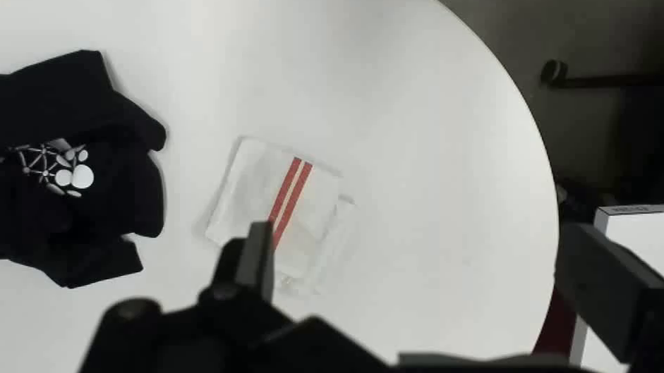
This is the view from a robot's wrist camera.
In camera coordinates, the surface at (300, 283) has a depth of 65.4 cm.
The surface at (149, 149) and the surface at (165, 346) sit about 49.7 cm from each other.
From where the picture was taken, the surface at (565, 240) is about 16.0 cm away.
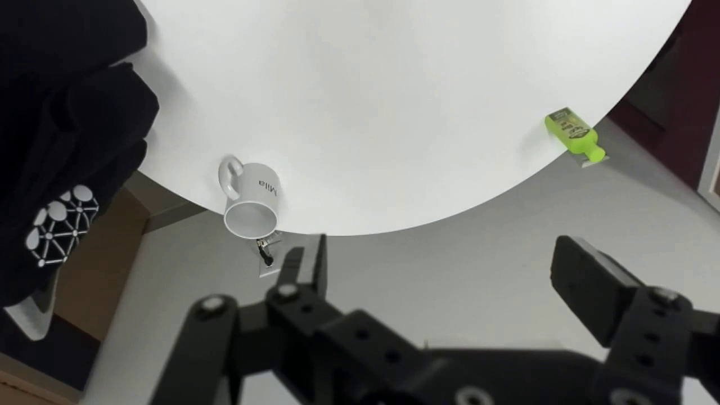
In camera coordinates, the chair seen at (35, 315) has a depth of 37.8 cm.
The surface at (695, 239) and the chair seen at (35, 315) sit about 107.8 cm from each other.
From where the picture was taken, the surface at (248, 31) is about 52.4 cm away.
